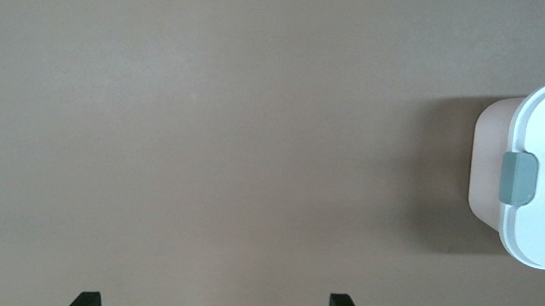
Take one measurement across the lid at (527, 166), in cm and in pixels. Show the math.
Real size ≈ 21.1 cm
Edge pixels: (527, 97), (527, 264)
Apparent size = 264 - 97 = 167 px
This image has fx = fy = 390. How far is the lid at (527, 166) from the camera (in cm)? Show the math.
Depth = focal length * real size / apparent size = 390 * 21.1 / 167 = 49.3 cm
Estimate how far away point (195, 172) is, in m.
0.644
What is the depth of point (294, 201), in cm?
64.3
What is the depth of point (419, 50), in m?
0.593
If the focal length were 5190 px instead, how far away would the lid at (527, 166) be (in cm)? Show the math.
Depth = focal length * real size / apparent size = 5190 * 21.1 / 167 = 655.7 cm
